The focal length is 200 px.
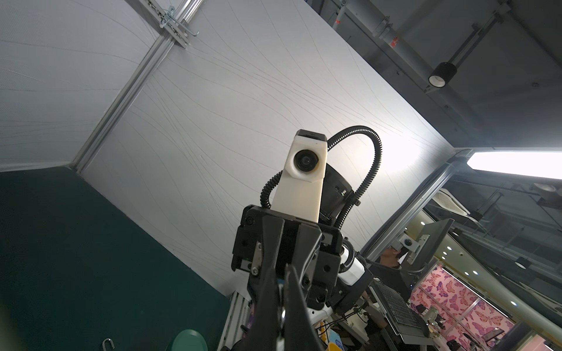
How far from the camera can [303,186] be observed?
0.628 ft

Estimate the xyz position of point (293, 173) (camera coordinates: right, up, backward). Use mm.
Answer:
(14, -4, -172)

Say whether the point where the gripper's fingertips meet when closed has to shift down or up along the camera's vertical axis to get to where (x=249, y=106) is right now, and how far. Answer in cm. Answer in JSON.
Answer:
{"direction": "up", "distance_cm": 25.9}

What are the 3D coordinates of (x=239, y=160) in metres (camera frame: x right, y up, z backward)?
(-0.138, 0.029, -0.729)

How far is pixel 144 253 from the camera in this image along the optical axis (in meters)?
0.621

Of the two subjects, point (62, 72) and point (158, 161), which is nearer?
point (62, 72)

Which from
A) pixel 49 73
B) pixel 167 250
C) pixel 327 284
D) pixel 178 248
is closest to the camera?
pixel 327 284

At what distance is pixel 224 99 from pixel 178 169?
295 millimetres

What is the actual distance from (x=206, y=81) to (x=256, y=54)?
201 mm

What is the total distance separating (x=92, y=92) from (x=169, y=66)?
0.792 feet

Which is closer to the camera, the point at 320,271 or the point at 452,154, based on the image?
the point at 320,271

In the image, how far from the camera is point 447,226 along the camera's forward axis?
0.572 m

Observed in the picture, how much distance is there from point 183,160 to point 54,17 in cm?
43.5

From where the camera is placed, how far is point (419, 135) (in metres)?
0.714

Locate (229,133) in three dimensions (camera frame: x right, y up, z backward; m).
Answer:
(-0.175, 0.118, -0.721)

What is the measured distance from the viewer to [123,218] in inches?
26.40

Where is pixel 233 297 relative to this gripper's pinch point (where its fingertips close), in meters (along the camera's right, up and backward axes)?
(-0.165, -0.403, -0.646)

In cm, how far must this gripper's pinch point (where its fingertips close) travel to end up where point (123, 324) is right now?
57.0

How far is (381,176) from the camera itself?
2.392 ft

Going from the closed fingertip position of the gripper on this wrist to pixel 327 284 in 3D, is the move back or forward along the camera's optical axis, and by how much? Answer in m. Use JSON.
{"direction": "forward", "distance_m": 0.093}

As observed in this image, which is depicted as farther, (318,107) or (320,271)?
(318,107)

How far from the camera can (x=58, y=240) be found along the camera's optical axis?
48.5 cm

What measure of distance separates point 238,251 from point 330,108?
628 mm

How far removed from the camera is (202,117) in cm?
71.7

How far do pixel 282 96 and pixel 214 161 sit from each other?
331 mm

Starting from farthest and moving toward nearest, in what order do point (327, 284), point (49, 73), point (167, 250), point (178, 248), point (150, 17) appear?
point (178, 248), point (167, 250), point (150, 17), point (49, 73), point (327, 284)

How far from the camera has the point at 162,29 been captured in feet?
2.125
